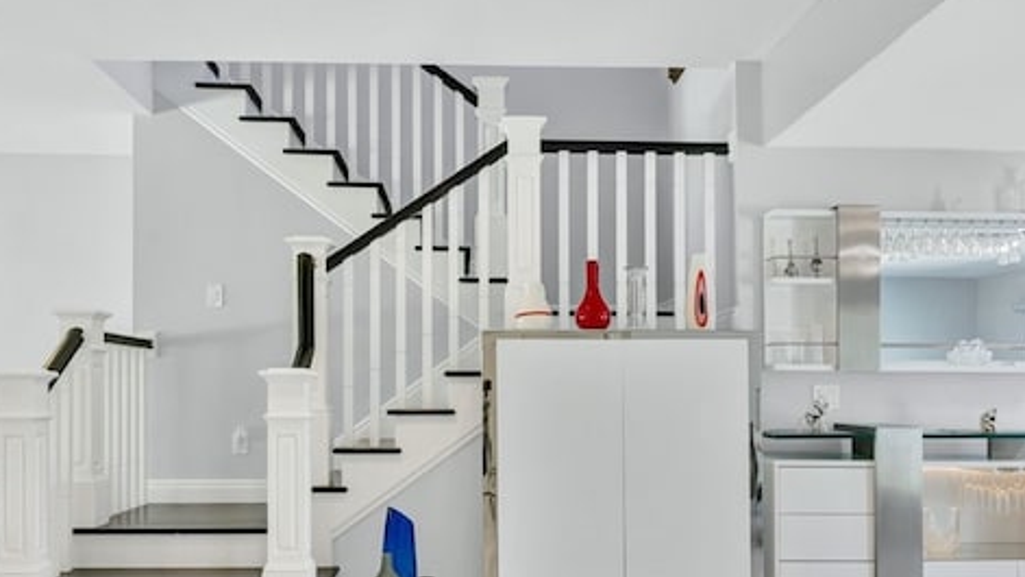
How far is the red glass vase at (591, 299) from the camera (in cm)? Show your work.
Opposite edges: (596, 259), (584, 330)
True size ≈ 31.2 cm
Size in the image = √((596 − 584)² + (330 − 259)²) = 72 px
Focal length ≈ 980 px
Distance from the camera = focal length × true size ÷ size in the image = 980 × 31.2 ÷ 72 = 424.7 cm
